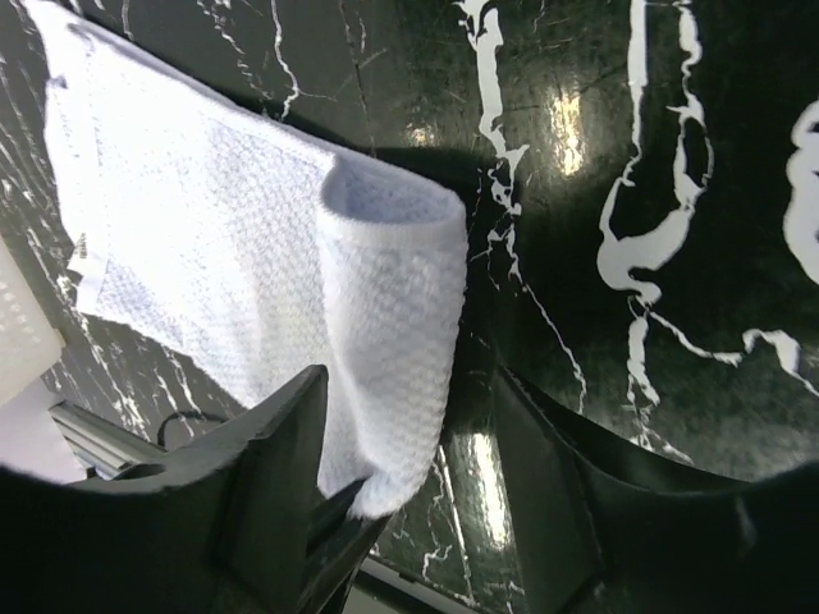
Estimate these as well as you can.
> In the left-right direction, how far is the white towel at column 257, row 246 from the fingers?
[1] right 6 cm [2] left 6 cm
[2] left 6 cm
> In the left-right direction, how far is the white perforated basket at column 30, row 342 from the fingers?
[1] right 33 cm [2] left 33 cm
[2] left 33 cm
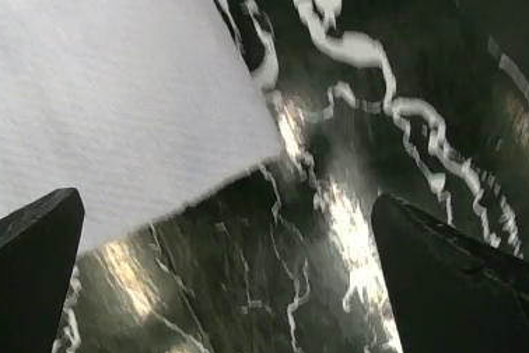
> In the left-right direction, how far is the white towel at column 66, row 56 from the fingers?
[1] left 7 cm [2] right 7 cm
[1] left 7 cm
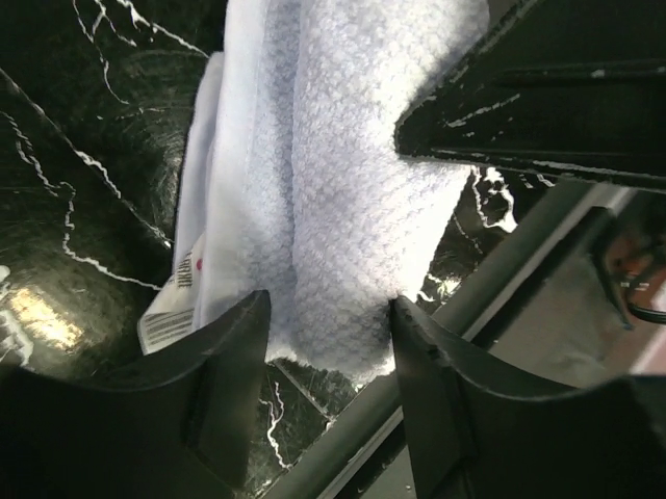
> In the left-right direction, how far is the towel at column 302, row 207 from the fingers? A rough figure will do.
left 1 cm
